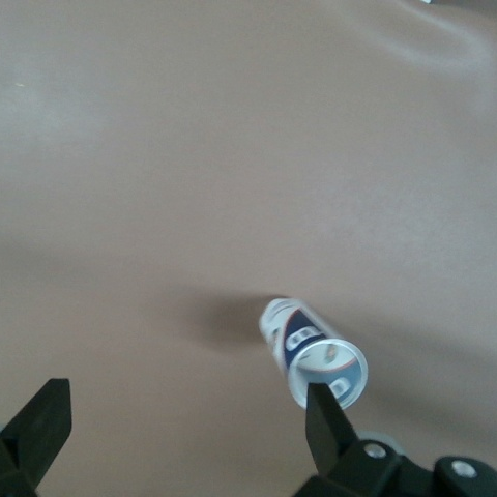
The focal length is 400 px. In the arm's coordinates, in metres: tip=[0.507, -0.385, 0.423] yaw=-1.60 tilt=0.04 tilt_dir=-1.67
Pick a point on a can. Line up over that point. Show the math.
Can: at (311, 352)
Going straight down, the gripper lands at: (195, 269)
Error right in the image ≈ 0.112 m
Error up in the image ≈ -0.056 m
Image right, in the arm's axes = (cos(yaw), sin(yaw)) = (cos(-1.60), sin(-1.60)) = (-0.029, -1.000)
Image up, in the arm's axes = (-sin(yaw), cos(yaw)) = (1.000, -0.029)
Move = error right × image right + error up × image up = 0.112 × (-0.029, -1.000) + (-0.056) × (1.000, -0.029) = (-0.059, -0.110) m
New position = tip + move = (0.507, -0.385) + (-0.059, -0.110) = (0.448, -0.495) m
Distance to move = √((-0.059)² + (-0.110)²) = 0.125 m
Lined up already (within 0.02 m)? 0.125 ≥ 0.02, so no
